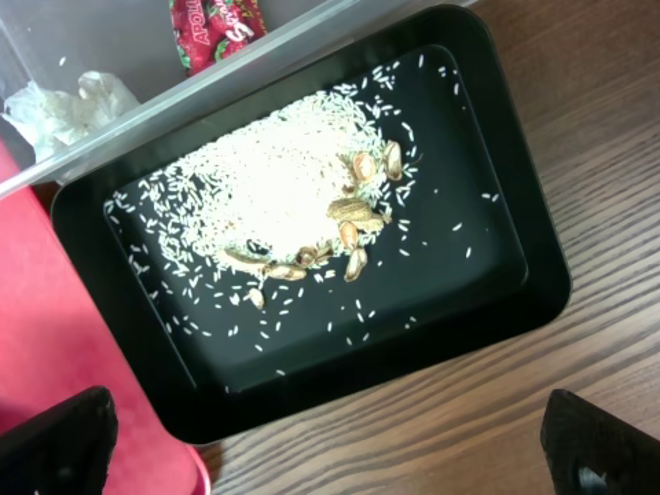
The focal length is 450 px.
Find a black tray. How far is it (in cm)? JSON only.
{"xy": [480, 297], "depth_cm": 29.6}
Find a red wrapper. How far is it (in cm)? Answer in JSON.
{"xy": [217, 25], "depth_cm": 25.9}
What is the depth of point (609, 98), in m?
0.265
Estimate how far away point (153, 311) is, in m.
0.312
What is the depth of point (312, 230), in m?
0.289
